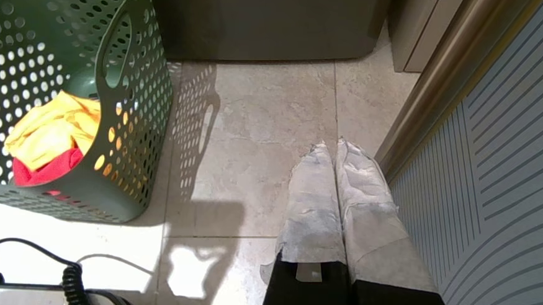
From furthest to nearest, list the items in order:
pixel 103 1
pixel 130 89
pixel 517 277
1. pixel 103 1
2. pixel 130 89
3. pixel 517 277

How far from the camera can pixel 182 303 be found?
0.677m

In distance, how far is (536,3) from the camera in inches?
9.69

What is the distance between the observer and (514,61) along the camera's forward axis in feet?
0.883

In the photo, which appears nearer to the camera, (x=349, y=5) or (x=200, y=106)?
(x=349, y=5)

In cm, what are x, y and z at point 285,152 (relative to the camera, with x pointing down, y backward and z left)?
(0.2, -77.9, -3.2)

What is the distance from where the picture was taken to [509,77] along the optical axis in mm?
276

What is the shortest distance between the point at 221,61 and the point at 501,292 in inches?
27.89

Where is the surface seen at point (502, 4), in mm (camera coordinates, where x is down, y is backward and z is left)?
(-65, -171, -102)

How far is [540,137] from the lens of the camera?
239 mm

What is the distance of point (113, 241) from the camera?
0.724 meters

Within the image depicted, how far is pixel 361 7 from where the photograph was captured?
70.1 cm

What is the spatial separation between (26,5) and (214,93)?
338 mm

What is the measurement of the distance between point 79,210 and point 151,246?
0.161 meters

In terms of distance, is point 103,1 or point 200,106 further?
point 200,106

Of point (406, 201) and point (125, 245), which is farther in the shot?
point (125, 245)

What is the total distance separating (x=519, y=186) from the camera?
0.854ft

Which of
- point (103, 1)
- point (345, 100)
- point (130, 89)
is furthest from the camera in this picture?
point (345, 100)

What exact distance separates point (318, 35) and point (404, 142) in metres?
0.519

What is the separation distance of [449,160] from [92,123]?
480mm

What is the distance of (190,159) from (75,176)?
0.303m

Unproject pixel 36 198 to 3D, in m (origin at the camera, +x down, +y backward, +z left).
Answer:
(0.060, -0.532, 0.298)

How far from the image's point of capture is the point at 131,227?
0.734m
